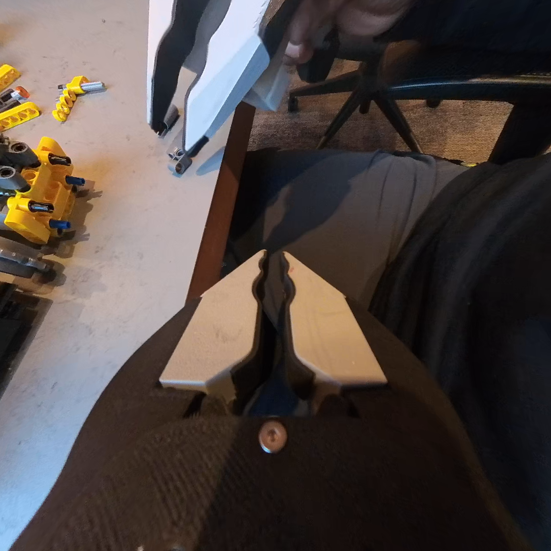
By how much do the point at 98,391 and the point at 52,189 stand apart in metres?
0.12

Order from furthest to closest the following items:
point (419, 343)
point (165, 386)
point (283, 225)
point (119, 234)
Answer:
point (283, 225) → point (119, 234) → point (419, 343) → point (165, 386)

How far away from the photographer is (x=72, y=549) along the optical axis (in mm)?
37

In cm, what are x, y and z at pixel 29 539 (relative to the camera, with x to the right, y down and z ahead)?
(-4.3, 4.6, 4.0)

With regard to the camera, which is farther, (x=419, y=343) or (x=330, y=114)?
(x=330, y=114)

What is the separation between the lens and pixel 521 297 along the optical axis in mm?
86

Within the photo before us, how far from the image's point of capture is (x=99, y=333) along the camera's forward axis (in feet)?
0.39

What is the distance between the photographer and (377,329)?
0.08 metres

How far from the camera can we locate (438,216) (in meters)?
0.18

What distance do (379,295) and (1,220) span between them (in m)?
0.23

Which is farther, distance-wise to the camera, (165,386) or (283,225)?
(283,225)

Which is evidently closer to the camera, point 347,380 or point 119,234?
point 347,380

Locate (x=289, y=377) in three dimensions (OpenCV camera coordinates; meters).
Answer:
(0.005, 0.034, 0.077)

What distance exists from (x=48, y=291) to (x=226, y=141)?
5.48 inches

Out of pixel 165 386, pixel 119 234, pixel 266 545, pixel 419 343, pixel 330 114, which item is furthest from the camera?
pixel 330 114

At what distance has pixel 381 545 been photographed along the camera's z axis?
3.7 centimetres

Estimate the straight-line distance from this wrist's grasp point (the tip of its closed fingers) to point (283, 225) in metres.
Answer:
0.07

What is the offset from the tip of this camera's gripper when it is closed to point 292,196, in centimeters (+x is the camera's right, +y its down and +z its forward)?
(1.7, -6.4, 7.8)

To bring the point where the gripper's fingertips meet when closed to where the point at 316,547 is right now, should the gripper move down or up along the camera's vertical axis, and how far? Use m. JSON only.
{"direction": "down", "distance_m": 0.058}

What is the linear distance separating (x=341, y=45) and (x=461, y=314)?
3.365 ft

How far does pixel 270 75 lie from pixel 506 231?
14.7 cm

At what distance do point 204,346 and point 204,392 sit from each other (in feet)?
0.05

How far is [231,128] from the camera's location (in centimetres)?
15.9

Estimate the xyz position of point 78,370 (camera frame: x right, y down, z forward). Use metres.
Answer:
(-0.096, 0.046, 0.112)

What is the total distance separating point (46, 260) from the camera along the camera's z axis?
0.456 ft

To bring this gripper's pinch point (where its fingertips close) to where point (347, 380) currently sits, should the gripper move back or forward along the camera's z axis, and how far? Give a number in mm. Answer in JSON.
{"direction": "back", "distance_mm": 87}

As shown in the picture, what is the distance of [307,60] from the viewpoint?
173 mm
